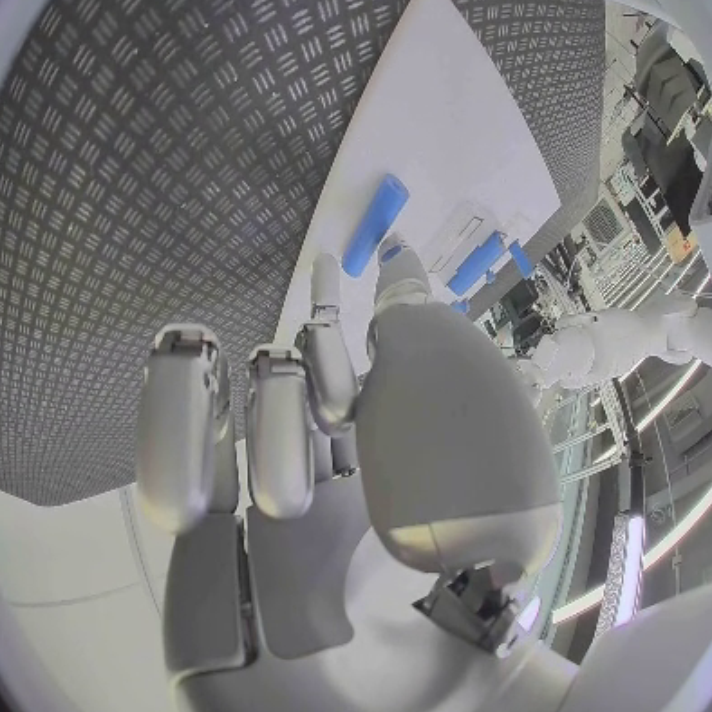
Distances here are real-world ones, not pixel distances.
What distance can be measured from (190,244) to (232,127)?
4.6cm

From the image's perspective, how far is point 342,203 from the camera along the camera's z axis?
0.106m

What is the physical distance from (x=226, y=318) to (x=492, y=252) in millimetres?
210

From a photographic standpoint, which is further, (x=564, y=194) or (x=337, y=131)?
(x=564, y=194)

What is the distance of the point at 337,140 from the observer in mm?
82

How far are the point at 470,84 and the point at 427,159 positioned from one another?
39 millimetres

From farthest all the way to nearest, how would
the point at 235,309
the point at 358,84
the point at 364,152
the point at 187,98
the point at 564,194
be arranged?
the point at 564,194, the point at 235,309, the point at 364,152, the point at 358,84, the point at 187,98

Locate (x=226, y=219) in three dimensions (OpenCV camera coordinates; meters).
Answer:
(-0.055, -0.044, 0.087)

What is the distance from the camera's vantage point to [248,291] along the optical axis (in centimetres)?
12.9

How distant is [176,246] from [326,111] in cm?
7.5

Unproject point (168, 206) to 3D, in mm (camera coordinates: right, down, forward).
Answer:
(-71, -42, 68)

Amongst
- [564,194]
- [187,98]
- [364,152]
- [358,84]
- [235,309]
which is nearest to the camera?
[187,98]

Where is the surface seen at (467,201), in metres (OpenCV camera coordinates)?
(0.082, -0.091, 0.151)

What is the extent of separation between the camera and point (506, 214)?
0.196 m

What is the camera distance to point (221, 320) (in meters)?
0.136

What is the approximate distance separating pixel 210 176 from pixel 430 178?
11.1 centimetres

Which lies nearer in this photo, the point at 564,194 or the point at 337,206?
the point at 337,206

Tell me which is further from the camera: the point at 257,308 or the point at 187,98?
the point at 257,308

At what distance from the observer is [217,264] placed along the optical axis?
0.336 feet

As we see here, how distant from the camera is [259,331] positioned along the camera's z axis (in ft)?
0.550

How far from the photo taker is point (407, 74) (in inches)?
2.55

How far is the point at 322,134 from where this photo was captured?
77mm
